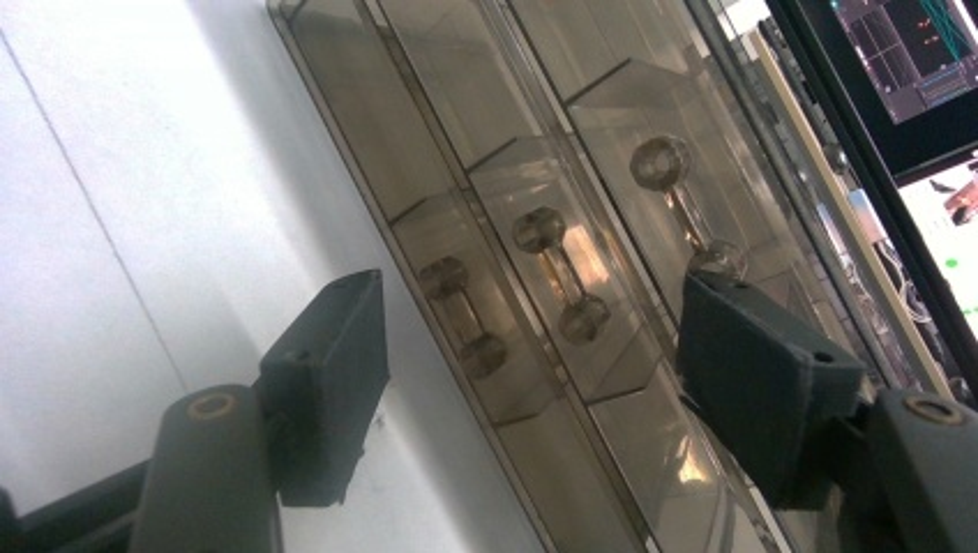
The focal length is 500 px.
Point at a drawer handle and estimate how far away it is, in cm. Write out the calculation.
Pixel: (538, 226)
Endpoints: (529, 212), (594, 340)
Size in pixels = √((594 - 529)² + (340 - 212)²) = 144 px
Actual size ≈ 3.7 cm
Distance from the camera = focal length × actual size / size in pixels = 500 × 3.7 / 144 = 12.8 cm
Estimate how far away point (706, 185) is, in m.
0.10
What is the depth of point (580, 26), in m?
0.11
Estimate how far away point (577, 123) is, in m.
0.12
